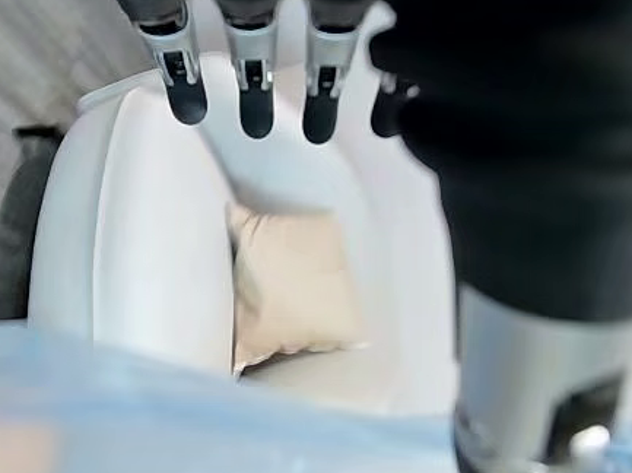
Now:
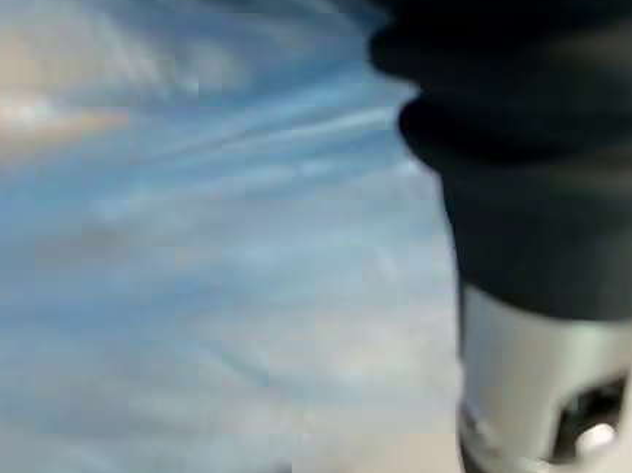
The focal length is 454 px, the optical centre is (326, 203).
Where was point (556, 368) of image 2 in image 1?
moved
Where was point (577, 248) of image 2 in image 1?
on the gripper
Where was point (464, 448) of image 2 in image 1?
on the gripper
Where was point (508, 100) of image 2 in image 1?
on the gripper
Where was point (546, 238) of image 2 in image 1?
on the gripper
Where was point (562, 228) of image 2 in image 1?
on the gripper
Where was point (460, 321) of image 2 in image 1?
on the gripper
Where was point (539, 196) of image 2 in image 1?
on the gripper
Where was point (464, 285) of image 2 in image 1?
on the gripper
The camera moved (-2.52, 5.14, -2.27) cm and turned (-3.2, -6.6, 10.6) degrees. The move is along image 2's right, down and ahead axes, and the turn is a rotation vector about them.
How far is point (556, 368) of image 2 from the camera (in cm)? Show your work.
Match in image 1: it moved, so can't triangulate
Estimated depth ≈ 9.1 cm
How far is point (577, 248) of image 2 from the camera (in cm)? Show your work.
Match in image 1: it moves with the camera, so can't triangulate
Estimated depth ≈ 7.8 cm
